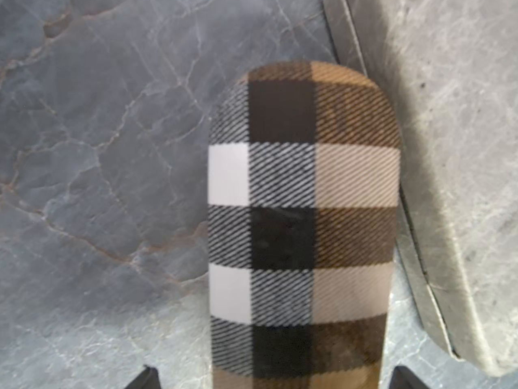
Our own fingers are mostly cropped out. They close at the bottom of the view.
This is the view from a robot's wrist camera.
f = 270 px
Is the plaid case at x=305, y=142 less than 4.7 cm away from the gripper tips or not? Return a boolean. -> False
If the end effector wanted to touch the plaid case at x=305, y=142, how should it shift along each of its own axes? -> Right by 1.0 cm / up by 7.4 cm / forward by 1.2 cm
